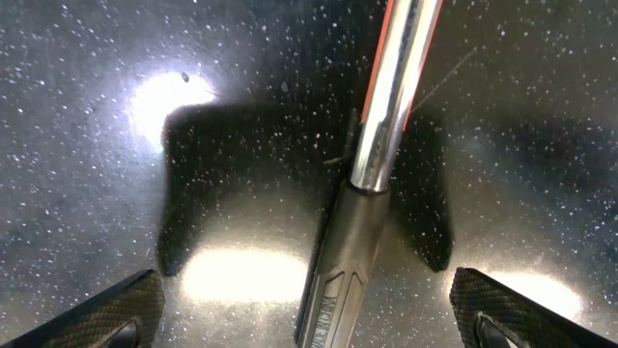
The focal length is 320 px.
In the depth comparison of point (551, 331) and point (278, 318), the closer one is point (551, 331).
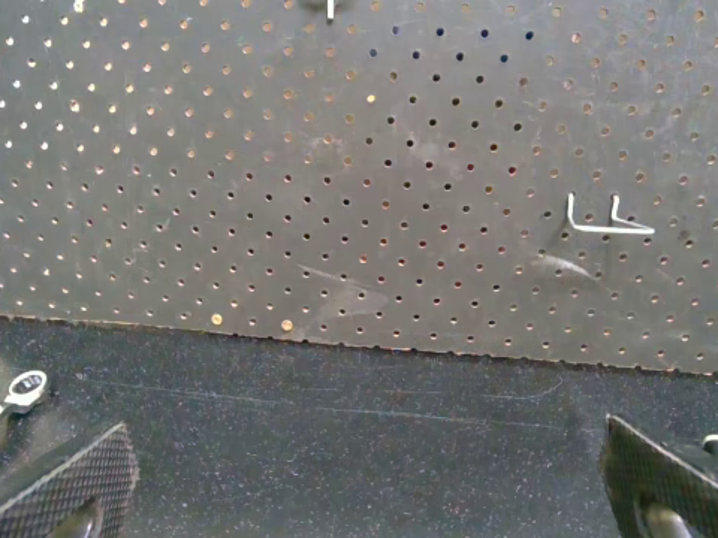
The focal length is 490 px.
In the depth comparison of point (187, 259) and point (32, 398), the closer one is point (32, 398).
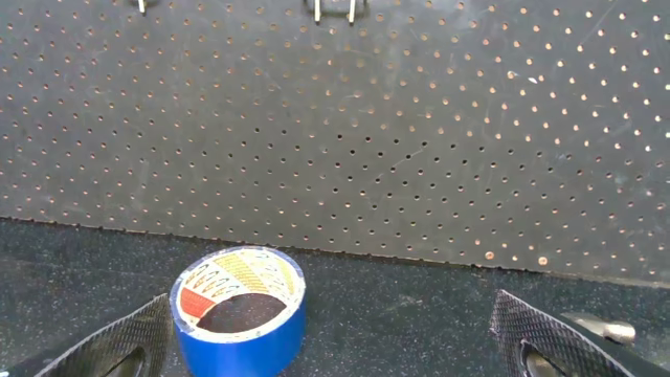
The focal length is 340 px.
In the depth comparison of point (504, 275) and point (174, 345), the closer one is point (174, 345).
